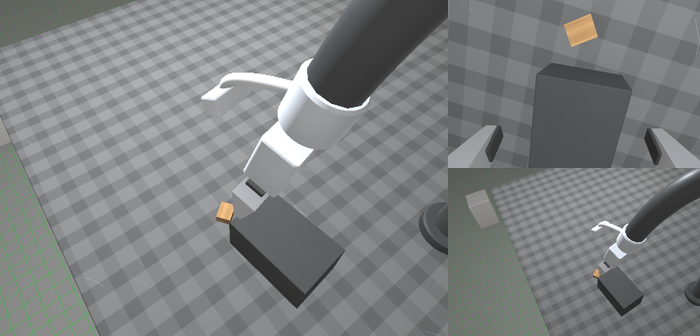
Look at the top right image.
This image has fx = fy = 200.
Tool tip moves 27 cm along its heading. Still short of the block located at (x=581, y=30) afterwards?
No.
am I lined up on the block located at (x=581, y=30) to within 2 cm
No.
